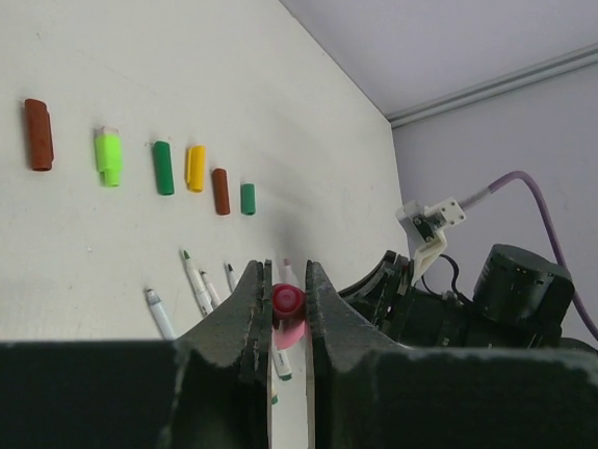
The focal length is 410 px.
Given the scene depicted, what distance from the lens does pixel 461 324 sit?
0.371 meters

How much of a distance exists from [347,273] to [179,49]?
355mm

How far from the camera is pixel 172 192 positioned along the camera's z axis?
1.046 ft

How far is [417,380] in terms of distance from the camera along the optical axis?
32 millimetres

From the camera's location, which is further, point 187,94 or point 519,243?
point 519,243

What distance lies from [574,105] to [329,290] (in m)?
0.863

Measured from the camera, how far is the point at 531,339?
351 mm

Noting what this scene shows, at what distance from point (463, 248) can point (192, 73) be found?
647mm

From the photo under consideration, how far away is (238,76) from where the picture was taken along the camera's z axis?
44.3 centimetres

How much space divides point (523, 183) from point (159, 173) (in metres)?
0.717

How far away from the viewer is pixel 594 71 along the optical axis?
0.760 meters

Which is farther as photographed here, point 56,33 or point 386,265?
point 386,265

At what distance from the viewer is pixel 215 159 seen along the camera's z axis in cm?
38.3

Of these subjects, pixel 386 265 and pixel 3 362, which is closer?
pixel 3 362

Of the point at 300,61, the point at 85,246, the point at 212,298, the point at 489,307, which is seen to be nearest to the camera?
the point at 85,246

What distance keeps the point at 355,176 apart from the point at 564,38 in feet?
1.532

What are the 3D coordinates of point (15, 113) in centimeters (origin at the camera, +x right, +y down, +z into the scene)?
(-16.9, -6.6, 23.6)

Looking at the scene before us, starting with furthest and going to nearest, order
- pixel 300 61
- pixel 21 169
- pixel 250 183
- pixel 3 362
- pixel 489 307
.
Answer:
pixel 300 61 → pixel 250 183 → pixel 489 307 → pixel 21 169 → pixel 3 362

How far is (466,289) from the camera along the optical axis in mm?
803

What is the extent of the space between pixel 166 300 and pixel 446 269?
2.154 ft

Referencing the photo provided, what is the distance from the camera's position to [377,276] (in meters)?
0.385

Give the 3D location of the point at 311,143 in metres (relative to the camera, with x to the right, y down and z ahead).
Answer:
(0.017, -0.112, 0.562)

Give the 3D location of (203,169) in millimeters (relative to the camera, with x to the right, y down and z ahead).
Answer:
(-83, -48, 352)
